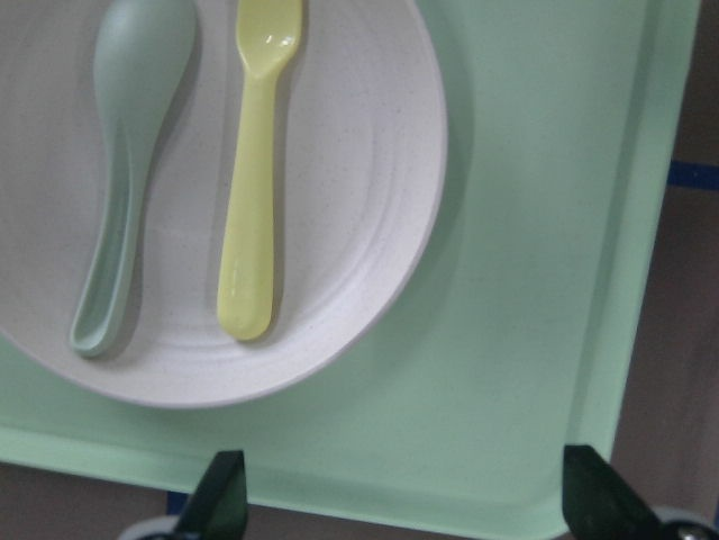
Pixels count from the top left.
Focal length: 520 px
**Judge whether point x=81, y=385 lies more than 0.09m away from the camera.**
yes

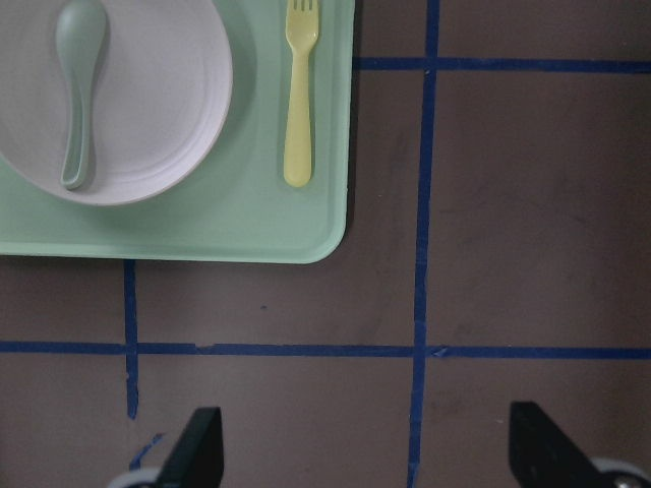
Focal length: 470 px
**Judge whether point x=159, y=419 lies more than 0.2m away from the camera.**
yes

